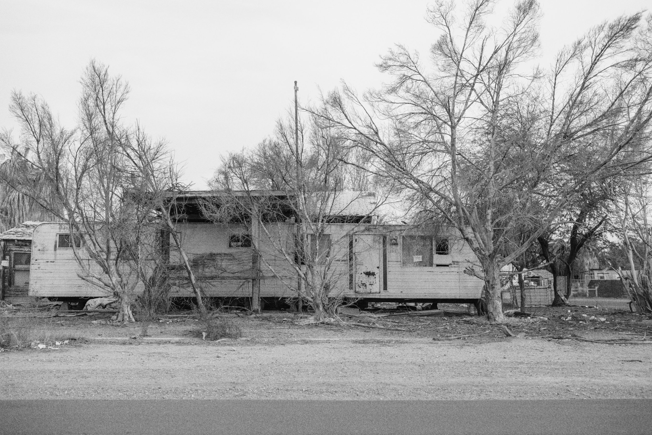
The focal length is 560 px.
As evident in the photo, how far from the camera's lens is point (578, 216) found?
19.1m

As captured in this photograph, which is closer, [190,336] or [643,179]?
[190,336]

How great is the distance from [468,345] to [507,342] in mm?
842

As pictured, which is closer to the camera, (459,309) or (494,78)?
(494,78)

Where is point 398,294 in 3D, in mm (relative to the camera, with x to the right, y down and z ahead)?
(2068, 2175, 15898)

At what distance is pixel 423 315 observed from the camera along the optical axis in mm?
15820

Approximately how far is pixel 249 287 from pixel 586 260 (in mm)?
29061

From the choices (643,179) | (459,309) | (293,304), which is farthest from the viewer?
(459,309)

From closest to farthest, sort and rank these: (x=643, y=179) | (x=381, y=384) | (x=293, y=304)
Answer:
(x=381, y=384) → (x=643, y=179) → (x=293, y=304)

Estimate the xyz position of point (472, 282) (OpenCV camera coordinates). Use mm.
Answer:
(4176, 1849, 15953)

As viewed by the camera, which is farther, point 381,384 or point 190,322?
point 190,322

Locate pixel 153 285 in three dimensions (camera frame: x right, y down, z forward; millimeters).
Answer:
(-4531, 1785, 14695)

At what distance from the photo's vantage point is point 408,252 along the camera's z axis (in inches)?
631

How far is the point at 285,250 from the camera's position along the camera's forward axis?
1416cm

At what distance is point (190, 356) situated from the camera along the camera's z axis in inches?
343

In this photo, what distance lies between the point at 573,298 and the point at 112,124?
25.2m

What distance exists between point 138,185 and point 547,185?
9.74 m

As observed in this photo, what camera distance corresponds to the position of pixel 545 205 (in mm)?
13242

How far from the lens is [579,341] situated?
33.9 feet

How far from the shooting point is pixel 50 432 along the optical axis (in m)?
4.68

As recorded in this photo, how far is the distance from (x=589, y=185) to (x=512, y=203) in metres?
1.67

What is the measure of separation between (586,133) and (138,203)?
10204 mm

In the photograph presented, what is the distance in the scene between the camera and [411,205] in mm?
13555
